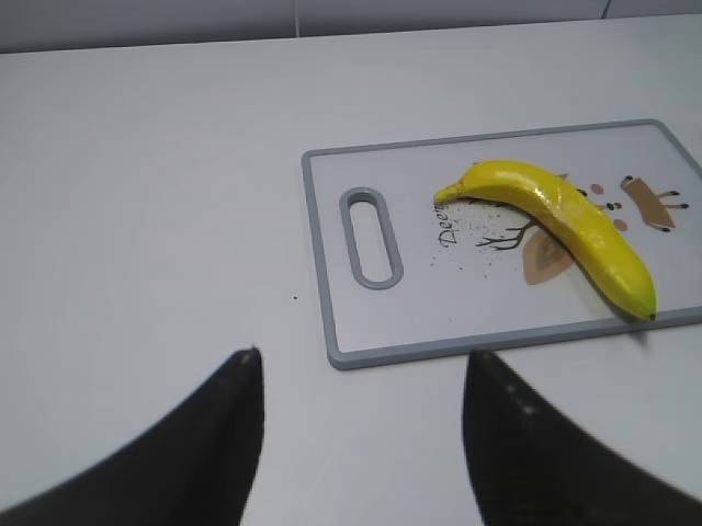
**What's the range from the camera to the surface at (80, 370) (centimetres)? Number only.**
37.4

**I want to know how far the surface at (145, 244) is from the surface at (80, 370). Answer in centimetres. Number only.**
11.4

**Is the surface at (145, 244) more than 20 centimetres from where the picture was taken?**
Yes

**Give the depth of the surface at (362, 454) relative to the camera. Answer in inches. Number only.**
13.2

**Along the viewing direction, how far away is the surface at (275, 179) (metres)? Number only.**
0.497

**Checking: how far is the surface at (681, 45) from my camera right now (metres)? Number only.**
0.639

